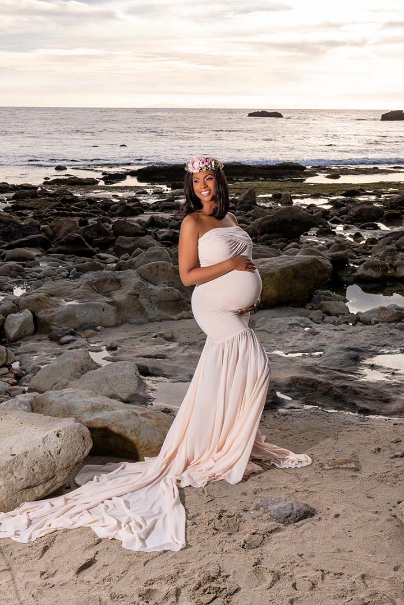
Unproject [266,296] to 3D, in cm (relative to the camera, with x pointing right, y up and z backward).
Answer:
(103, 10, -1001)

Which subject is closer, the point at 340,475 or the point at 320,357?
the point at 340,475

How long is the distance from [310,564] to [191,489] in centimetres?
118

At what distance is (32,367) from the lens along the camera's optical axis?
7.47 metres

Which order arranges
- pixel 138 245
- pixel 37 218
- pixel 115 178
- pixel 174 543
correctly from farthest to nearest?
pixel 115 178, pixel 37 218, pixel 138 245, pixel 174 543

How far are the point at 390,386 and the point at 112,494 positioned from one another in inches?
148

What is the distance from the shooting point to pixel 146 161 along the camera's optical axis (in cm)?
4231

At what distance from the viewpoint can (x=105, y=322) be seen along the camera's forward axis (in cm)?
912

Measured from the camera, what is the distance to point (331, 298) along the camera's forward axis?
35.8ft

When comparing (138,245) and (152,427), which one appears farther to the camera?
(138,245)

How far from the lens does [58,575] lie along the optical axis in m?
3.53

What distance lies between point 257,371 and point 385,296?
7617 mm

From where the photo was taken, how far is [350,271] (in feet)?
43.0

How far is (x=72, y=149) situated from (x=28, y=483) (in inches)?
1938

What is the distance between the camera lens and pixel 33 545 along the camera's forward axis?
3822mm

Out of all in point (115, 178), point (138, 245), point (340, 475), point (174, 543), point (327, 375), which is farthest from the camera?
point (115, 178)

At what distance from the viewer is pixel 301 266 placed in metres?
10.4

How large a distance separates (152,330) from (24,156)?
3927 centimetres

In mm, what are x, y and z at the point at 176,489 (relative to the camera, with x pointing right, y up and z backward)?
(-178, -1304, -4406)

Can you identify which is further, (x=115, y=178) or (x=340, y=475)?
(x=115, y=178)

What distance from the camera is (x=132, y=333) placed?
350 inches

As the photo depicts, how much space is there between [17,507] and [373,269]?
981 centimetres

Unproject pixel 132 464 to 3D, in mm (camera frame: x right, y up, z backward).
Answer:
(-528, -1238, -4816)
